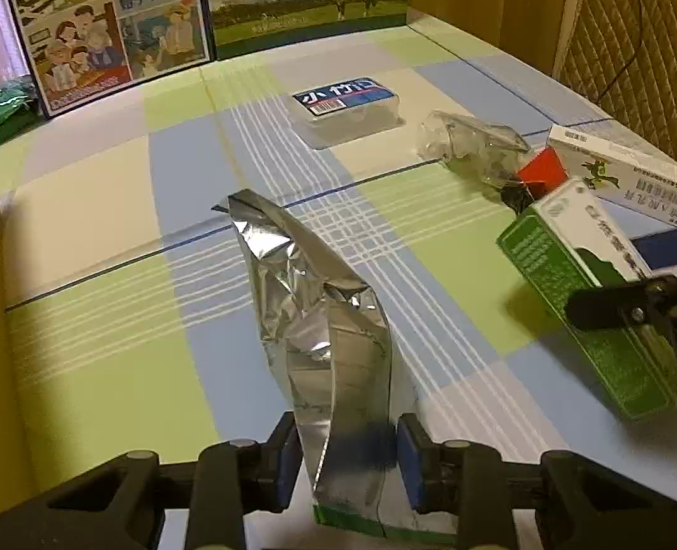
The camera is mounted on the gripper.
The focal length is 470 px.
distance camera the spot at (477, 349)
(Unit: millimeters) 238 mm
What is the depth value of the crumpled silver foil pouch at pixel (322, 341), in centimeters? 12.3 cm
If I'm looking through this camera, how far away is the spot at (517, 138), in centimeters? 31.6 cm
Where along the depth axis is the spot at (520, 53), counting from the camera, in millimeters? 913 mm
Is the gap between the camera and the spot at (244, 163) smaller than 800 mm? yes
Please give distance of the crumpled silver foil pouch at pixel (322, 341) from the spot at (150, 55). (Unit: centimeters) 52.0 cm
